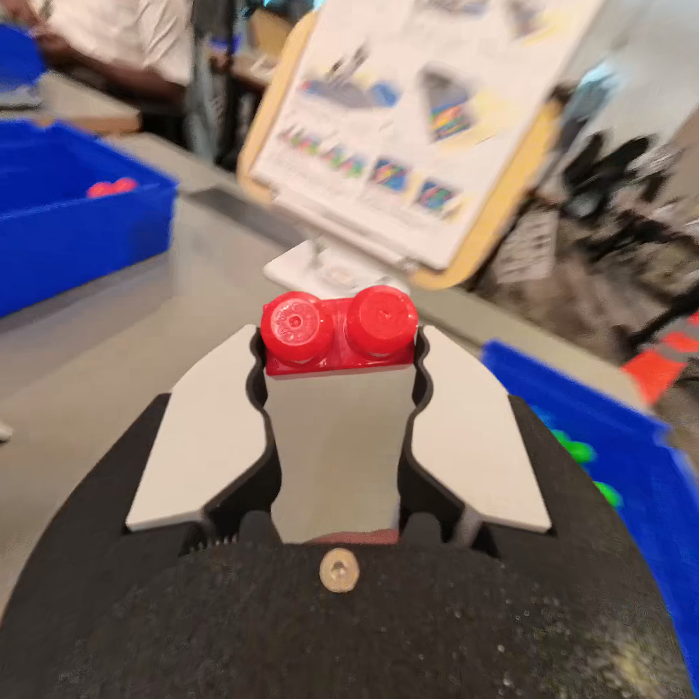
Based on this photo, what's the distance between the grey table at x=88, y=365 and the blue bin at x=47, y=226?
141mm
How far does the white stand at x=407, y=116 lie from the point of view of this shot?
380mm
What depth does the camera see the grey table at x=88, y=365 at?
312mm
How far is the blue bin at x=47, y=226 from me, looking through this camera?
305mm
How far into the scene is the red two-stud block at x=338, y=333, counting from the camera?
128mm
Relative to the camera, is the spot at pixel x=574, y=583 farther off than the spot at pixel x=44, y=159?
No
